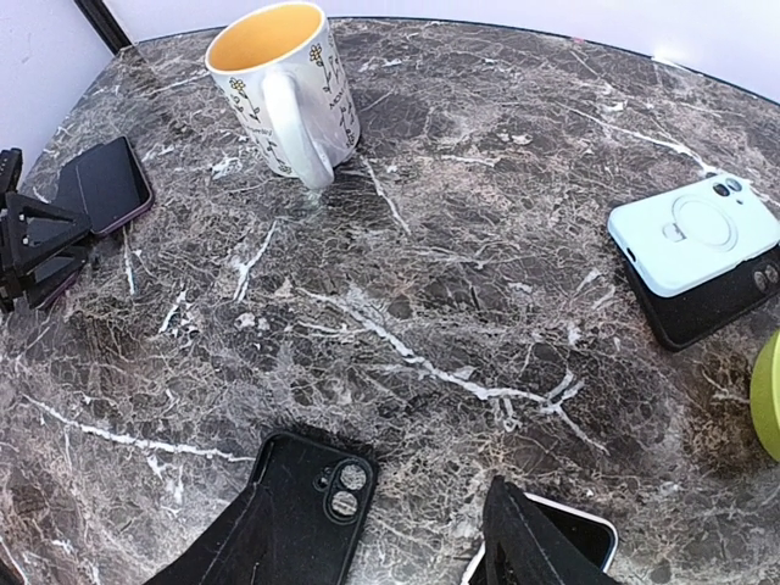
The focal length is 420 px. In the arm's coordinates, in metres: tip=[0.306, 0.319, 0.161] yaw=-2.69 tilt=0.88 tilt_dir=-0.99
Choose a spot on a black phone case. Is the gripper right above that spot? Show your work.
Black phone case: at (680, 319)
Where the gripper would land: (419, 484)
Offset right in the image ≈ 0.177 m
Offset up in the image ≈ 0.084 m
Image right, in the arm's axes = (cos(yaw), sin(yaw)) = (cos(-2.69), sin(-2.69)) = (-0.900, -0.436)
Image up, in the arm's axes = (-sin(yaw), cos(yaw)) = (0.436, -0.900)
Move = offset right × image right + offset up × image up = 0.177 × (-0.900, -0.436) + 0.084 × (0.436, -0.900) = (-0.123, -0.153) m
Target = tip + move = (0.306, 0.319) + (-0.123, -0.153) = (0.183, 0.166) m
Distance to move = √((-0.123)² + (-0.153)²) = 0.196 m
Lined up (within 0.02 m)? 0.196 ≥ 0.02, so no
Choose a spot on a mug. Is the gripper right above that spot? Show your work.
Mug: at (274, 63)
Where the gripper would land: (419, 484)
Offset right in the image ≈ -0.067 m
Offset up in the image ≈ 0.225 m
Image right, in the arm's axes = (cos(yaw), sin(yaw)) = (cos(-2.69), sin(-2.69)) = (-0.900, -0.436)
Image up, in the arm's axes = (-sin(yaw), cos(yaw)) = (0.436, -0.900)
Move = offset right × image right + offset up × image up = -0.067 × (-0.900, -0.436) + 0.225 × (0.436, -0.900) = (0.158, -0.173) m
Target = tip + move = (0.306, 0.319) + (0.158, -0.173) = (0.464, 0.146) m
Distance to move = √(0.158² + (-0.173)²) = 0.234 m
Lined up (within 0.02 m)? 0.234 ≥ 0.02, so no
